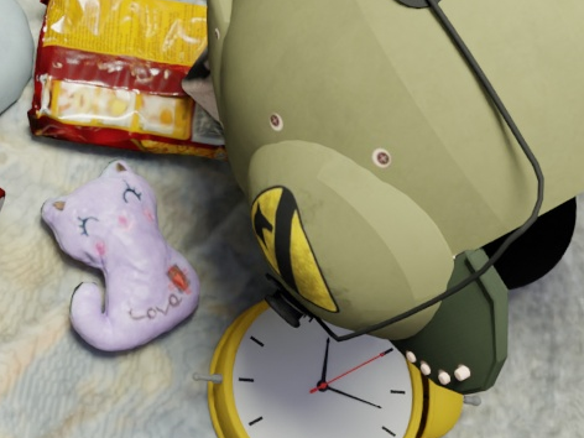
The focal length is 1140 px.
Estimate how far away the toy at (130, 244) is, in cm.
63.9
